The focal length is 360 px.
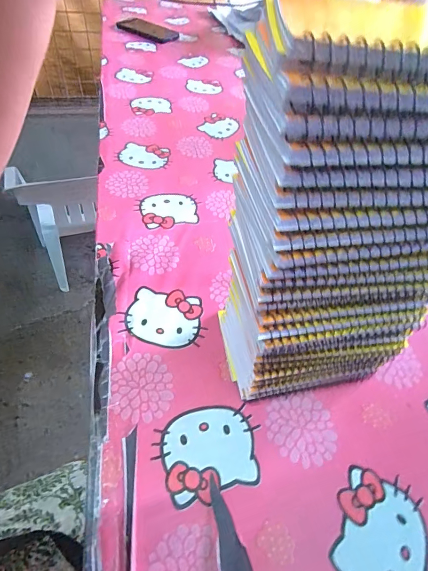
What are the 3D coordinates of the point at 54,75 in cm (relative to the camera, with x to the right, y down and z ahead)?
(-65.4, -86.2, 146.8)

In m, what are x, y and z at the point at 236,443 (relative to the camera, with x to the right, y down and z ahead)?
(0.019, 0.136, 0.310)

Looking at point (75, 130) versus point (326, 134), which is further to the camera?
point (75, 130)

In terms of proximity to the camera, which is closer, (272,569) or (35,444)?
(272,569)

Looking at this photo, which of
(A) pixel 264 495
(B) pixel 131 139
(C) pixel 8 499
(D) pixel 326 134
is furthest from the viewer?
(B) pixel 131 139

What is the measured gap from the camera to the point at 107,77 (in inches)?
29.74

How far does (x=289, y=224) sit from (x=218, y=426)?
21.4 centimetres

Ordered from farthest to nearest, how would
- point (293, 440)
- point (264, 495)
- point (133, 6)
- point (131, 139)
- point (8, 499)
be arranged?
point (133, 6)
point (131, 139)
point (8, 499)
point (293, 440)
point (264, 495)

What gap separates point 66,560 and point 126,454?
20.0cm

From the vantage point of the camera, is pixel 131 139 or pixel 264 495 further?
pixel 131 139

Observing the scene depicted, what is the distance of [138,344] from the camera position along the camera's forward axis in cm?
36.1

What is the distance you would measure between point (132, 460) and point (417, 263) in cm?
25.6

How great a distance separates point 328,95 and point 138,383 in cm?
28.2

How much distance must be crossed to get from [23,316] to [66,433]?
526 mm

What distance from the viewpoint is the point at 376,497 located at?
11.48 inches

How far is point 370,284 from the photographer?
0.223 meters

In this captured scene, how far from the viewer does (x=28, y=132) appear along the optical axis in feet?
4.727

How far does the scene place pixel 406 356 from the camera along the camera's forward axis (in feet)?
1.249

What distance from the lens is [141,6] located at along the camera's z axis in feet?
3.630

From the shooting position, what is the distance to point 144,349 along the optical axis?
0.357m

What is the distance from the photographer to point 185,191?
1.743ft

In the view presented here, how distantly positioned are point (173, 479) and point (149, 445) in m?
0.033

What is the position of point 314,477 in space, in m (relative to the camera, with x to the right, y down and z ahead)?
(0.084, 0.159, 0.298)
